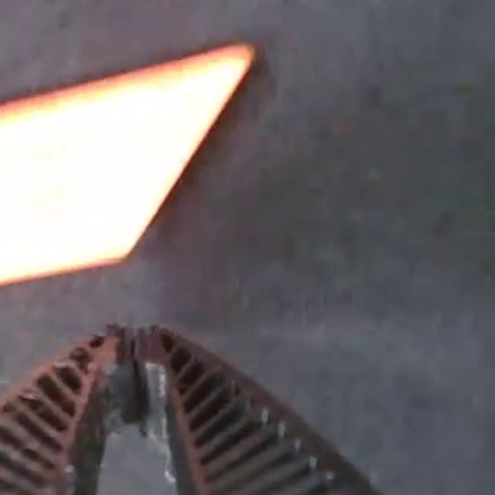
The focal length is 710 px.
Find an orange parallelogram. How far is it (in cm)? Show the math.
Location: (57, 178)
Endpoints: (37, 96), (81, 268)
Span in pixels = sqrt((81 - 37)**2 + (268 - 96)**2) = 178 px
True span ~ 3.1 cm
Distance = focal length * true span / span in pixels = 710 * 3.1 / 178 = 12.4 cm
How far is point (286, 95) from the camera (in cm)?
10.4
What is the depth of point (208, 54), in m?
0.102
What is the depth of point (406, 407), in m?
0.132
